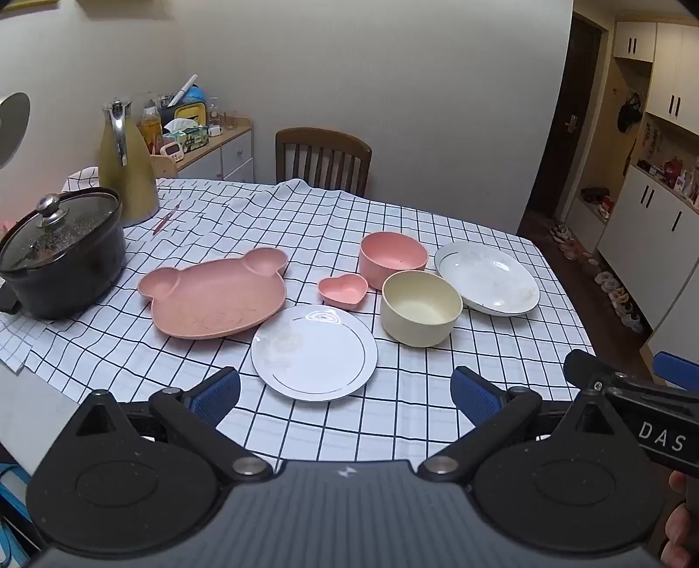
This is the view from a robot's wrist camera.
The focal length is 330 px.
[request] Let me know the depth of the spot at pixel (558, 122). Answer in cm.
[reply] 224.6 cm
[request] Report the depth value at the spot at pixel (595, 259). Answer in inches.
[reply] 83.8 in
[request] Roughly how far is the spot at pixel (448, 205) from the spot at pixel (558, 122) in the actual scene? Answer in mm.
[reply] 2070 mm
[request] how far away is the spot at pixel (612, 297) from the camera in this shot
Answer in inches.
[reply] 72.7 in
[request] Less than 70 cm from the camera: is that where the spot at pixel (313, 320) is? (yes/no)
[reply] yes
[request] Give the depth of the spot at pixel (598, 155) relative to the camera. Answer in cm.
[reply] 217.1 cm
